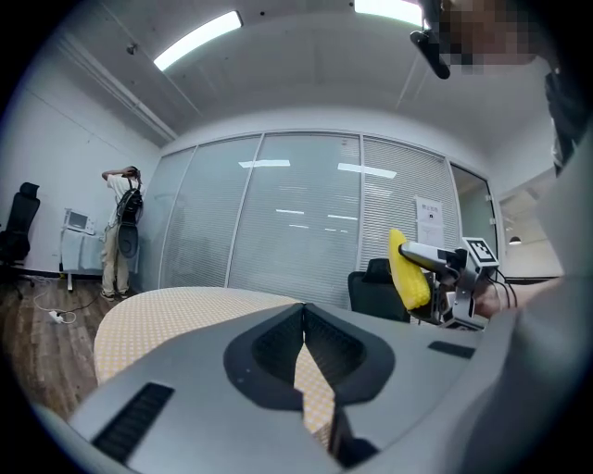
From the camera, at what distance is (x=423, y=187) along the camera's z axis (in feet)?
3.455

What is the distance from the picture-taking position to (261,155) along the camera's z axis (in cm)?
134.2

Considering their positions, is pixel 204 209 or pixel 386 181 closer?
pixel 386 181

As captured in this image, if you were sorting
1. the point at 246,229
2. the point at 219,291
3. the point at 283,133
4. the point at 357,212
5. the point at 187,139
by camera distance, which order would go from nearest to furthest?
the point at 219,291 < the point at 357,212 < the point at 246,229 < the point at 283,133 < the point at 187,139

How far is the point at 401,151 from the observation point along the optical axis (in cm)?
114.5

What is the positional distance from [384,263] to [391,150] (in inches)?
46.70

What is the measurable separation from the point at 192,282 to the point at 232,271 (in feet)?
1.727

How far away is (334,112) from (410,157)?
3.341 feet

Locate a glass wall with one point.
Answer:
(296, 221)

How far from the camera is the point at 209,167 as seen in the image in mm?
1426

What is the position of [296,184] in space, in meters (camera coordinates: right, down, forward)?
(-0.011, -0.473, 1.224)

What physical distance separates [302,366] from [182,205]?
1923 mm

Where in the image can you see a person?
(120,231)

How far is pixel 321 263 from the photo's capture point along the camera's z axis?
1082 millimetres

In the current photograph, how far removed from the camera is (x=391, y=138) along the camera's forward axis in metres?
1.150

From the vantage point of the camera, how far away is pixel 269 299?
34.15 inches

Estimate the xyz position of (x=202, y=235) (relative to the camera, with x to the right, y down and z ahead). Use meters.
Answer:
(-0.980, -0.011, 1.273)

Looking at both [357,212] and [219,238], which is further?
[219,238]

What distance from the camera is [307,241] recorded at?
44.36 inches
